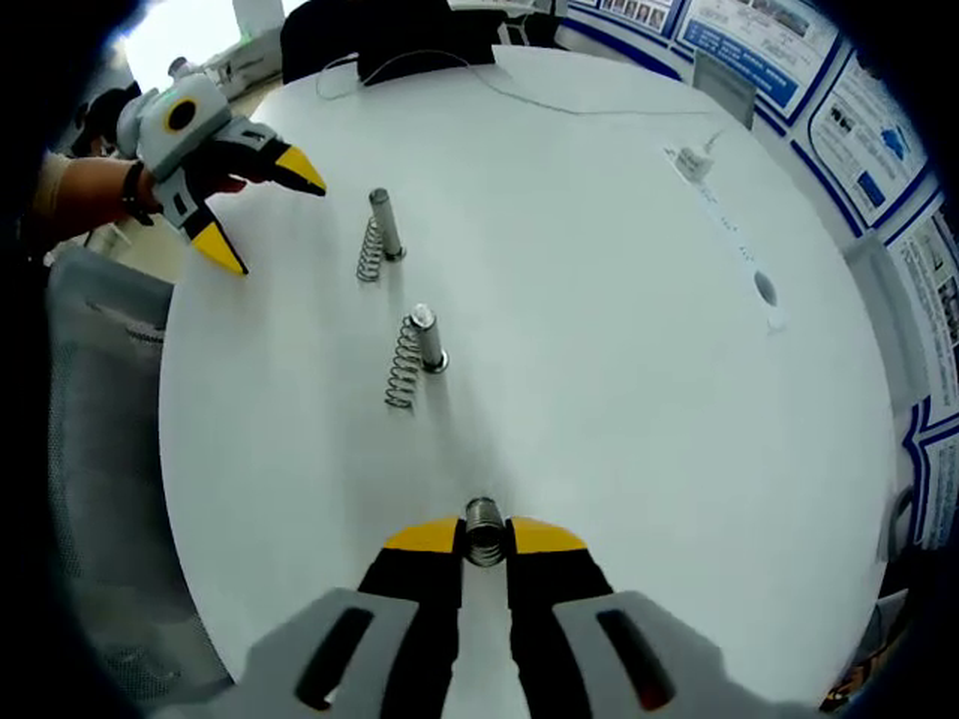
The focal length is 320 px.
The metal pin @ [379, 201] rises 2.3 inches from the table.
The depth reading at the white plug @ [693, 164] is 9.7 inches.
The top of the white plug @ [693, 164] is 1.6 inches above the table.
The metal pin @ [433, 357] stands 2.2 inches high.
